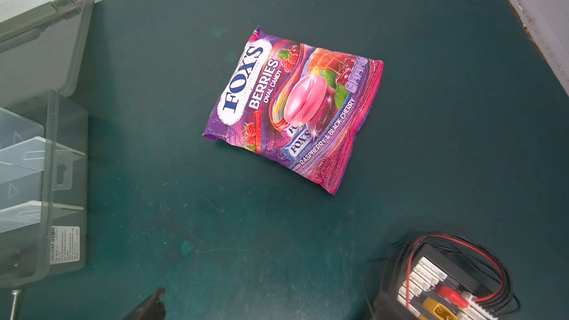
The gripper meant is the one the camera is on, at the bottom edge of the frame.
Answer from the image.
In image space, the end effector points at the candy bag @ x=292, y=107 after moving up.
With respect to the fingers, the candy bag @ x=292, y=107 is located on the right.
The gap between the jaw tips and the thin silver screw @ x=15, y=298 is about 0.34 m.
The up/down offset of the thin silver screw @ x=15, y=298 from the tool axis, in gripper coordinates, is 0.14 m down.
